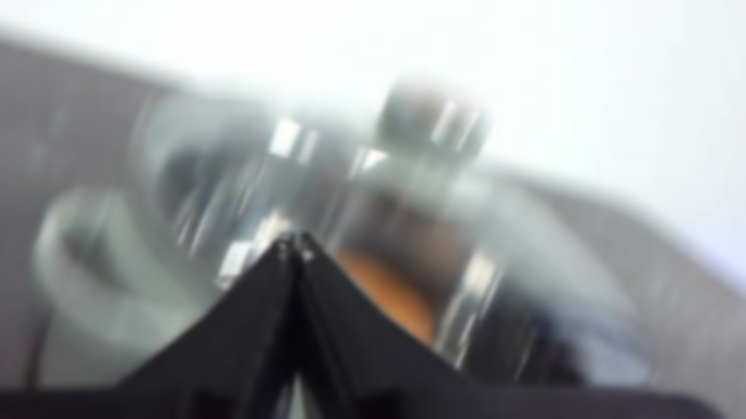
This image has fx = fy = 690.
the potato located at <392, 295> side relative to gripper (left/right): Right
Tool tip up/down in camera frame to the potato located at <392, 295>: Down
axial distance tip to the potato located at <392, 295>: 17.5 cm
